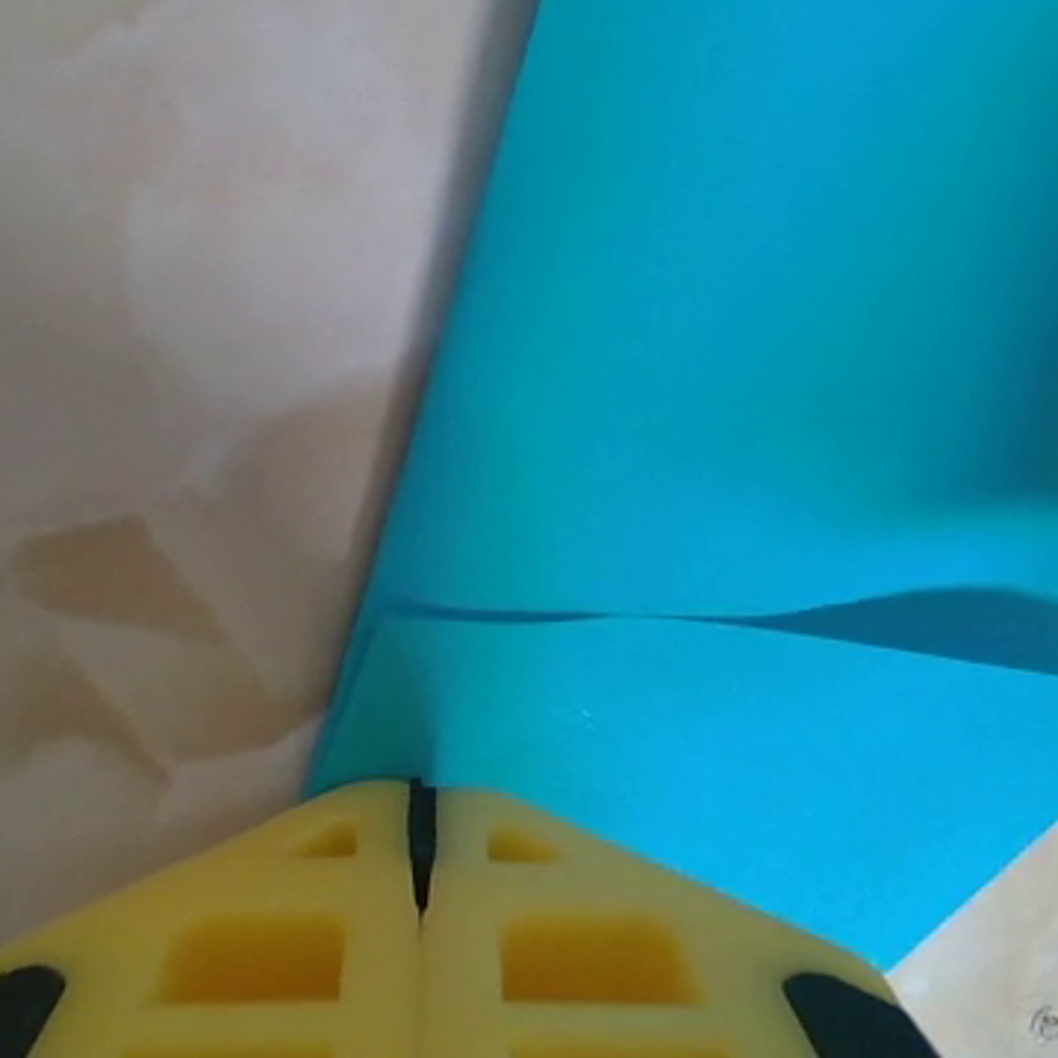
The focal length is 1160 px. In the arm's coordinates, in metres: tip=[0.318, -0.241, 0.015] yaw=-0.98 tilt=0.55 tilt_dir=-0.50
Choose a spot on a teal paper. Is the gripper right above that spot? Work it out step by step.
Teal paper: pixel (791, 561)
Going straight down, the gripper lands at: (409, 833)
Error right in the image: about 0.039 m
Error up in the image: about 0.018 m
Image right, in the arm's axes = (cos(yaw), sin(yaw)) = (cos(-0.98), sin(-0.98)) = (0.557, -0.830)
Image up, in the arm's axes = (-sin(yaw), cos(yaw)) = (0.830, 0.557)
Move = error right * image right + error up * image up = 0.039 * (0.557, -0.830) + 0.018 * (0.830, 0.557) = (0.037, -0.022) m
New position = tip + move = (0.318, -0.241) + (0.037, -0.022) = (0.355, -0.263) m
Length of the move = sqrt(0.037^2 + (-0.022)^2) = 0.043 m
Lined up (within 0.02 m)? 0.043 >= 0.02, so no
